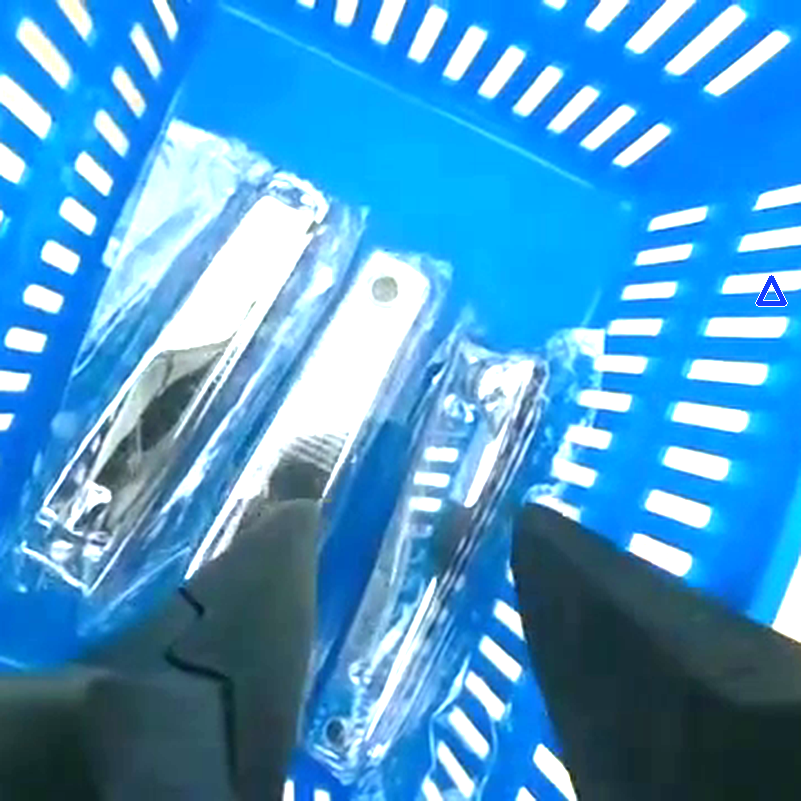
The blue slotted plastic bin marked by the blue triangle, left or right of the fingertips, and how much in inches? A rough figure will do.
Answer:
2 inches right
